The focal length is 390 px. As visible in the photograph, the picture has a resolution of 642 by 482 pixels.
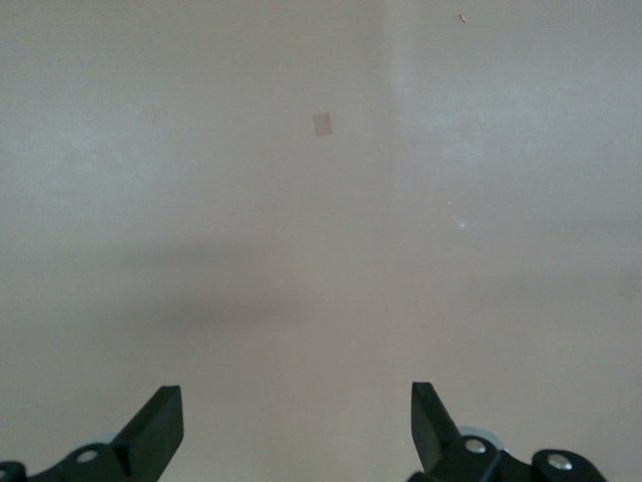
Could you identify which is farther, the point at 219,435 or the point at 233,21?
the point at 219,435

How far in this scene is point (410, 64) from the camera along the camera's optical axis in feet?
1.713

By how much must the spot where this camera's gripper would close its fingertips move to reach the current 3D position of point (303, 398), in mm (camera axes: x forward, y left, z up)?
(448, 22, -179)

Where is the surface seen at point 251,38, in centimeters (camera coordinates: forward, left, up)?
(51.9, 9.8, 27.8)

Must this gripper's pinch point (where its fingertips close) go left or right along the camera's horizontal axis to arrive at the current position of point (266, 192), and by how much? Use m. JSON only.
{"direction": "left", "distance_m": 0.072}

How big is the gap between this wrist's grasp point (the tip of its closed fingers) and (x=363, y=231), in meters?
0.413

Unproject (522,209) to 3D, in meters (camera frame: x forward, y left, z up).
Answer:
(0.554, -0.284, 0.052)

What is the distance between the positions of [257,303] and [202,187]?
0.619 feet

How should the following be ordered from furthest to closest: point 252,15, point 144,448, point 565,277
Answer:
point 565,277, point 252,15, point 144,448

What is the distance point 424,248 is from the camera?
1.858 ft

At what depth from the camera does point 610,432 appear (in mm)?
613

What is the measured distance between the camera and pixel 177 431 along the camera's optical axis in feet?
0.478

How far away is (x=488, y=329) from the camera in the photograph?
587 mm

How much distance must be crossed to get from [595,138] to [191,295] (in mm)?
621

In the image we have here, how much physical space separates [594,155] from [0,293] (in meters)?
0.896

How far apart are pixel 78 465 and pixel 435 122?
1.761 ft

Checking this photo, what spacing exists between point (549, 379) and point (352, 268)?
35.5 centimetres

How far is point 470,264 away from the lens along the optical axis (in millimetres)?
569

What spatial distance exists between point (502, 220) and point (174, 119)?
486mm

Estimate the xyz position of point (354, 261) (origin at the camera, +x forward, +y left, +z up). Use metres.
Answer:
(0.571, -0.045, -0.024)

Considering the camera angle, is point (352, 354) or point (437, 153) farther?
point (352, 354)

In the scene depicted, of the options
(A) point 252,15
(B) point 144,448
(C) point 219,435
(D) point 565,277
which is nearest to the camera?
(B) point 144,448

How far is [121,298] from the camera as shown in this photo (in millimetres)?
587

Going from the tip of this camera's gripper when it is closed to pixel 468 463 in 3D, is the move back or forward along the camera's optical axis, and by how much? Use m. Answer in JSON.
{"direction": "back", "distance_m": 0.066}

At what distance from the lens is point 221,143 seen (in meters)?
0.545

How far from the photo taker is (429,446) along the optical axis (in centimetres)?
12.4

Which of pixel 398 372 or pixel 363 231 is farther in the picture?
pixel 398 372
